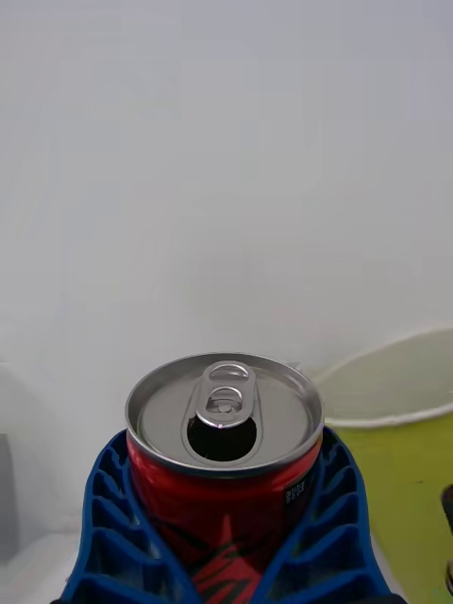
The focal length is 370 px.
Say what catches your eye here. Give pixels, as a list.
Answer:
- red can (225, 453)

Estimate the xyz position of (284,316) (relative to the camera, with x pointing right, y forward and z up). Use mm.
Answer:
(75, 466, -17)

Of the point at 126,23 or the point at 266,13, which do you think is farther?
the point at 126,23

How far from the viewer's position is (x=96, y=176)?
0.546 metres

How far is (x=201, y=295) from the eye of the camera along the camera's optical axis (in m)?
0.514

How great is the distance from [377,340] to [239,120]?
12.07 inches

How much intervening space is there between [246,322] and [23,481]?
2.364 ft

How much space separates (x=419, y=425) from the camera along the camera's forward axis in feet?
0.775

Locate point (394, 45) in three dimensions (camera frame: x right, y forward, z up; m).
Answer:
(0.164, 0.354, 0.248)

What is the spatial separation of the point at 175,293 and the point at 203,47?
0.308 metres

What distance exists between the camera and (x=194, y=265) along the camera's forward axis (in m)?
0.509

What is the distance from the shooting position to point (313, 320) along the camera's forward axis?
0.451 meters

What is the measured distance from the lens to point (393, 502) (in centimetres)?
26.8

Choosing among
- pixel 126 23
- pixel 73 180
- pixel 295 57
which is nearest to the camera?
pixel 295 57

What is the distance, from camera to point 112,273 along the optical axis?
1.895 feet

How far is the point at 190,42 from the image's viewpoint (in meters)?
0.438

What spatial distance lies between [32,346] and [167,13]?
582mm
